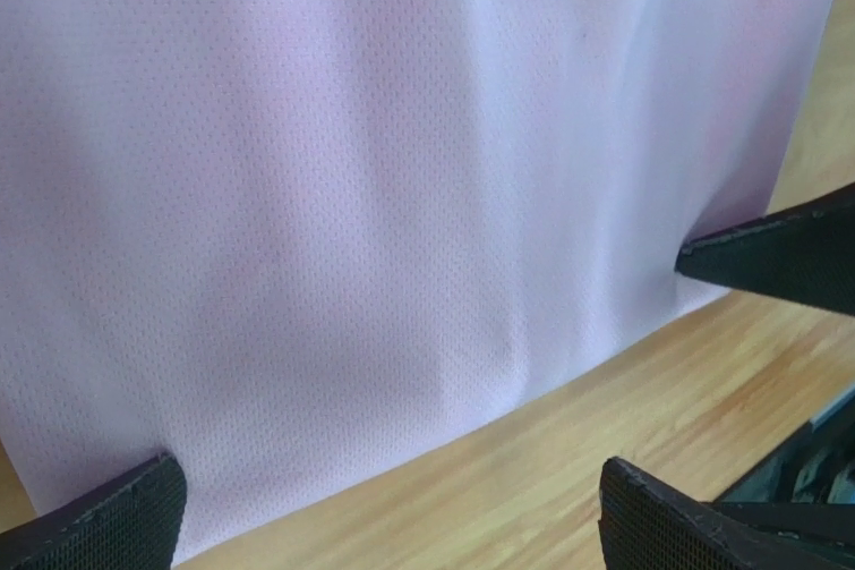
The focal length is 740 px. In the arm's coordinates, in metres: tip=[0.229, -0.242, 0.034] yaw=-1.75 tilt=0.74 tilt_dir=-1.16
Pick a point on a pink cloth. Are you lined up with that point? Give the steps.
Pink cloth: at (306, 195)
Where the gripper would land if it went straight down: (317, 420)
Offset right in the picture: about -0.001 m
Offset up in the picture: about 0.052 m
Picture right, in the arm's axes = (cos(yaw), sin(yaw)) = (cos(-1.75), sin(-1.75)) = (-0.178, -0.984)
Picture up, in the arm's axes = (-sin(yaw), cos(yaw)) = (0.984, -0.178)
Move = offset right * picture right + offset up * picture up = -0.001 * (-0.178, -0.984) + 0.052 * (0.984, -0.178) = (0.051, -0.008) m
Target = tip + move = (0.229, -0.242) + (0.051, -0.008) = (0.280, -0.250) m
Distance to move = sqrt(0.051^2 + (-0.008)^2) = 0.052 m
Lined up (within 0.02 m)? 0.052 >= 0.02, so no
